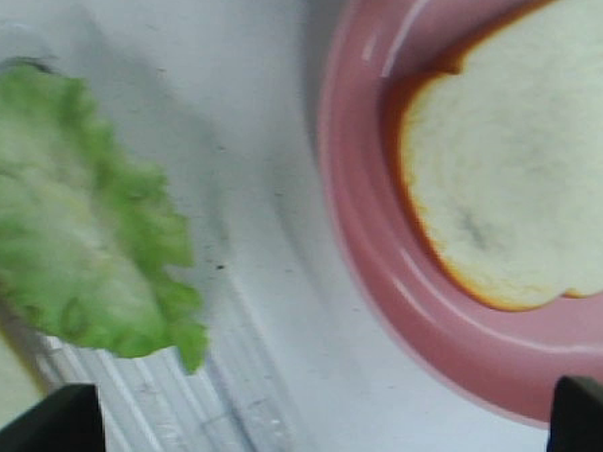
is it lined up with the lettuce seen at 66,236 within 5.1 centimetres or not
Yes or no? No.
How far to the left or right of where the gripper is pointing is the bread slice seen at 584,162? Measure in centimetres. Right by 9.3 centimetres.
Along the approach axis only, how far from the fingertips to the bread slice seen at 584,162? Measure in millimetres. 128 millimetres.
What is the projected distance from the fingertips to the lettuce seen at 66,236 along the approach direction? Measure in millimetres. 123 millimetres.
